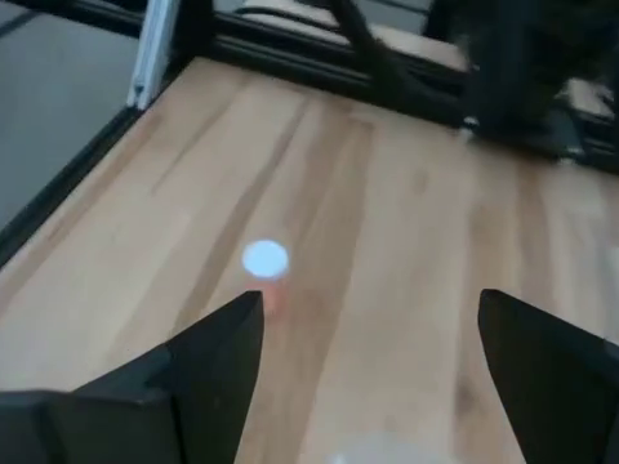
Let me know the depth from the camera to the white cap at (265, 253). The camera is 250 mm from the white cap at (265, 253).
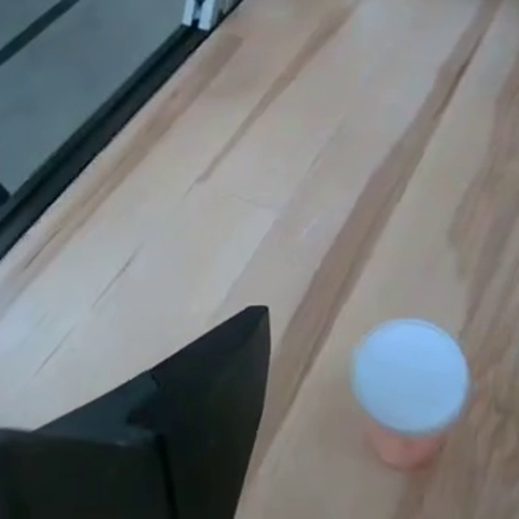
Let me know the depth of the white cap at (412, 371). The camera is 114 mm from the white cap at (412, 371).
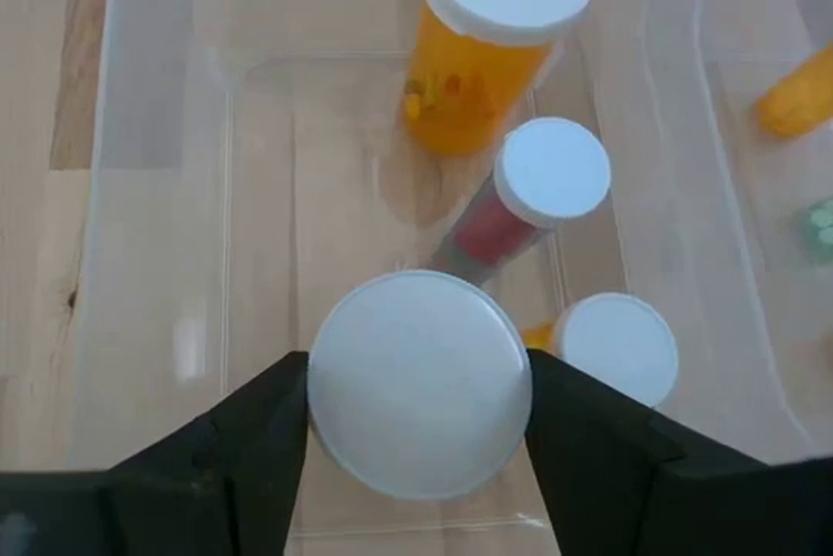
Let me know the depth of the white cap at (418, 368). The camera is 94 mm from the white cap at (418, 368).
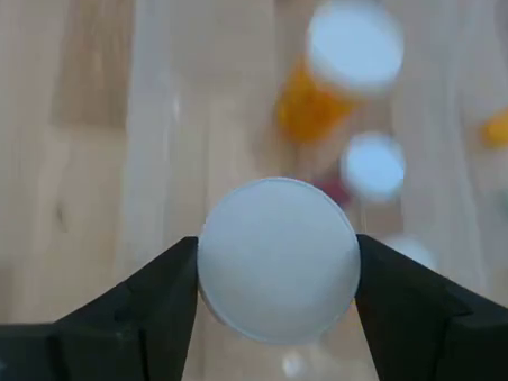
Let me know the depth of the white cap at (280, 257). The camera is 98 mm from the white cap at (280, 257).
